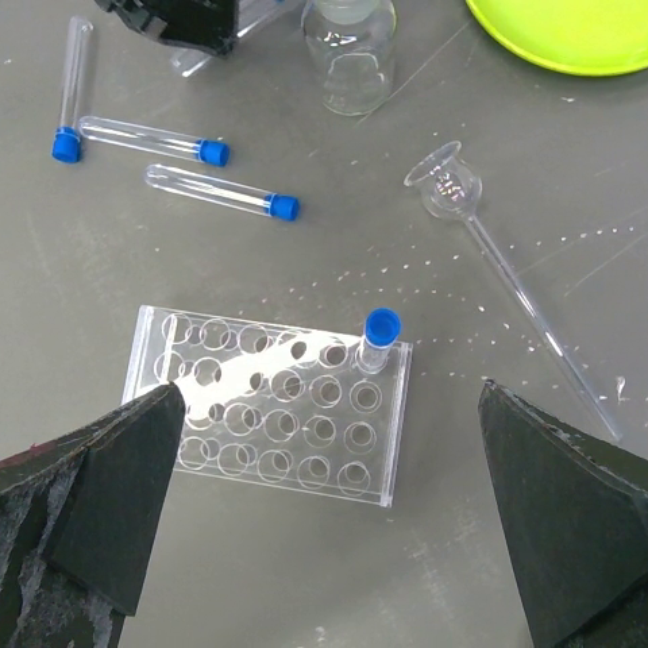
the lime-green plate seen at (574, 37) horizontal side vs hand: right
sideways move to the blue cap seen at (66, 145) (m; positive means right): -0.15
the blue cap seen at (66, 145) forward distance from tips along the gripper's axis (m): 0.19
